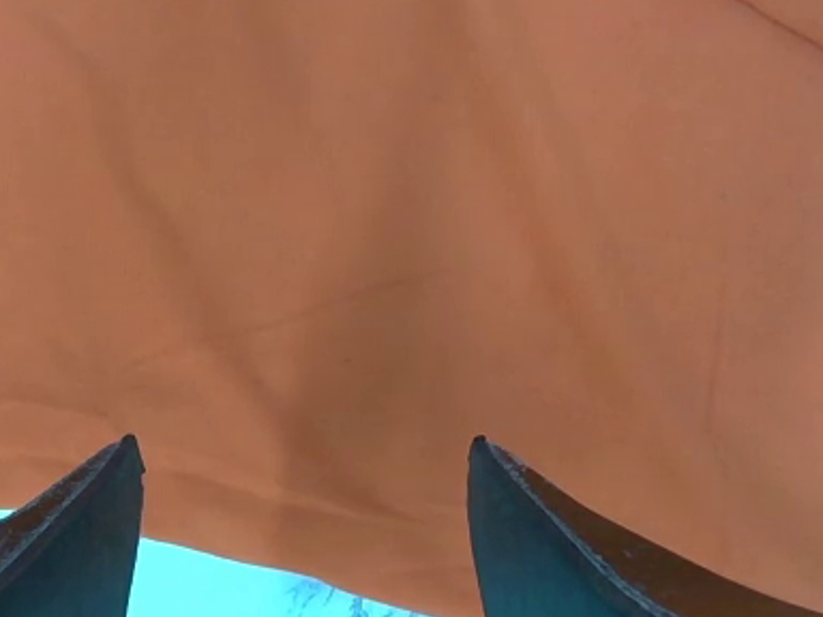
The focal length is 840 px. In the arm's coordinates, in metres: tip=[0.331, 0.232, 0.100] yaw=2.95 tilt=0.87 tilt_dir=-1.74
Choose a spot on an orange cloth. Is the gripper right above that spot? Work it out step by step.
Orange cloth: at (309, 161)
Spot straight below the gripper: (312, 425)
Gap right in the image ≈ 0.000 m
Gap up in the image ≈ 0.072 m
Image right, in the arm's axes = (cos(yaw), sin(yaw)) = (cos(2.95), sin(2.95)) = (-0.982, 0.190)
Image up, in the arm's axes = (-sin(yaw), cos(yaw)) = (-0.190, -0.982)
Move = gap right * image right + gap up * image up = 0.000 * (-0.982, 0.190) + 0.072 * (-0.190, -0.982) = (-0.014, -0.071) m
Target = tip + move = (0.331, 0.232) + (-0.014, -0.071) = (0.317, 0.161) m
Distance to move = sqrt((-0.014)^2 + (-0.071)^2) = 0.072 m
Lined up (within 0.02 m)? 0.072 >= 0.02, so no
